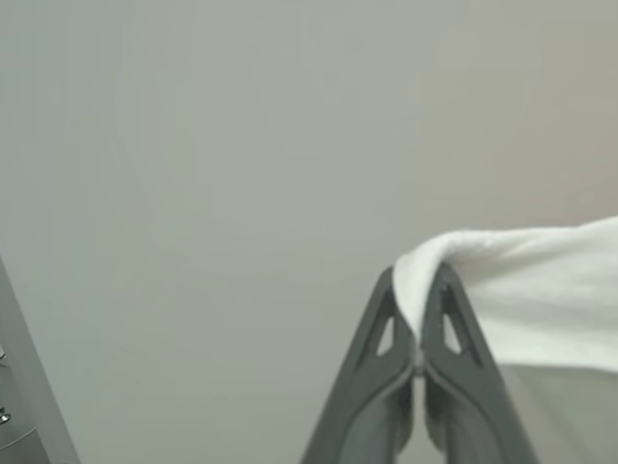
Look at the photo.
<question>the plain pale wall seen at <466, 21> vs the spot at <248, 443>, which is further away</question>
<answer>The spot at <248, 443>.</answer>
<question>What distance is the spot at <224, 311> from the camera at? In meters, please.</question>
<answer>0.480 meters.</answer>
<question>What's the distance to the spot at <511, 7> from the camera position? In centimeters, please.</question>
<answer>35.6 centimeters.</answer>
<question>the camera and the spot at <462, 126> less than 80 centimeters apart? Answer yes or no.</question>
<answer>Yes.</answer>
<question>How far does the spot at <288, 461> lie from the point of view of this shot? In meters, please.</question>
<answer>0.532 meters.</answer>
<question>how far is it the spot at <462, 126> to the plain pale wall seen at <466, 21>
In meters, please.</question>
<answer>0.071 meters.</answer>
